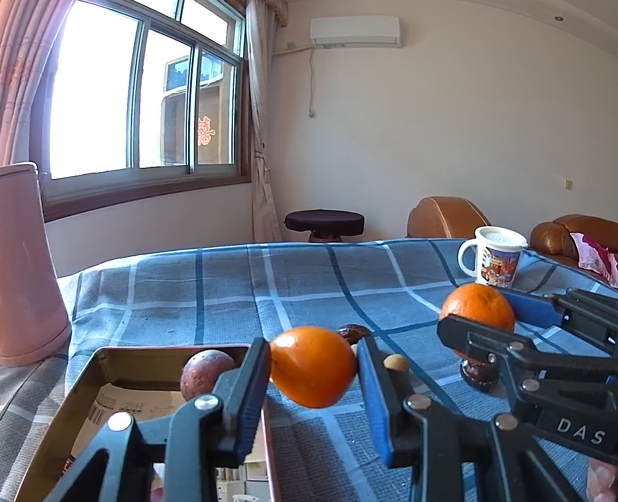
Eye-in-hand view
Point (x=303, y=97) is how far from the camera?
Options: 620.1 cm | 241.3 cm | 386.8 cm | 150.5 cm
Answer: 241.3 cm
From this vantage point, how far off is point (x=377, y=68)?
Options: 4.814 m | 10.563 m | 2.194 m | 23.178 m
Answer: 2.194 m
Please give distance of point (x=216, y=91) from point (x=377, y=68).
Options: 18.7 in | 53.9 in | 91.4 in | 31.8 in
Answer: 53.9 in
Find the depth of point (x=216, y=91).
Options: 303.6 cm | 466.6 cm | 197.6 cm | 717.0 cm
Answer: 197.6 cm
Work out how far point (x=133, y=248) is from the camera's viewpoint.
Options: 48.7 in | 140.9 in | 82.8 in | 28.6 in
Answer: 48.7 in
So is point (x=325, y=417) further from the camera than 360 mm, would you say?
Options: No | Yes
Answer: No
